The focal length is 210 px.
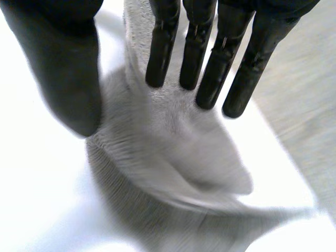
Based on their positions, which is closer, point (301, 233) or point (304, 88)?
point (301, 233)

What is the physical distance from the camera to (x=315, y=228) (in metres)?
0.484

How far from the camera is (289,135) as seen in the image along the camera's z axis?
623 millimetres

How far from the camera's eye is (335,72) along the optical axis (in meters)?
0.558

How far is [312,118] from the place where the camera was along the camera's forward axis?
585 mm

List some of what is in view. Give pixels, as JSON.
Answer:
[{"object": "towel", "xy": [173, 137]}]

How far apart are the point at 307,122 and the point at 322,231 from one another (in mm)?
285

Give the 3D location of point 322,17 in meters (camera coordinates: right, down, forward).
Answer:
(0.453, -0.310, 0.596)

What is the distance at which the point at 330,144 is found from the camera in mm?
548

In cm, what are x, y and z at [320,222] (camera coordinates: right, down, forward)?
(39.2, 24.8, 51.9)

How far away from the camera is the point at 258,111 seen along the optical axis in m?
0.695

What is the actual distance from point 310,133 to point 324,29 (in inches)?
11.88

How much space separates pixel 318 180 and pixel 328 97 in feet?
0.752

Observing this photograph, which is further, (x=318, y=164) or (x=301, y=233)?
(x=318, y=164)

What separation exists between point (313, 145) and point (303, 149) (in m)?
0.025

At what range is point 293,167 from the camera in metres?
0.603

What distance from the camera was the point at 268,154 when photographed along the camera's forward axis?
0.562 metres
